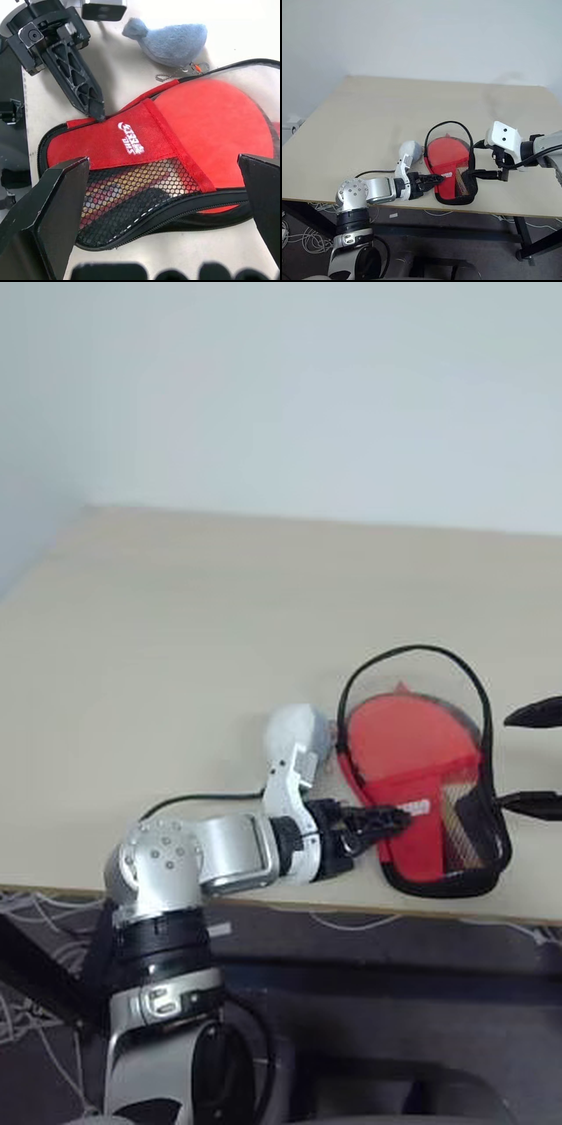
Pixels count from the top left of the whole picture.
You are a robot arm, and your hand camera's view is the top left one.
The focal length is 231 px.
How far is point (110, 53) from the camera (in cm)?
27.8
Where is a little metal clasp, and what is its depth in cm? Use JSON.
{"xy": [197, 68], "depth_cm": 28.7}
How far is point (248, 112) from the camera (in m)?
0.245
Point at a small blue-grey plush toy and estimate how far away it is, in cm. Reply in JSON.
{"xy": [169, 41], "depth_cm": 24.2}
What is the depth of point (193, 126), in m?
0.226
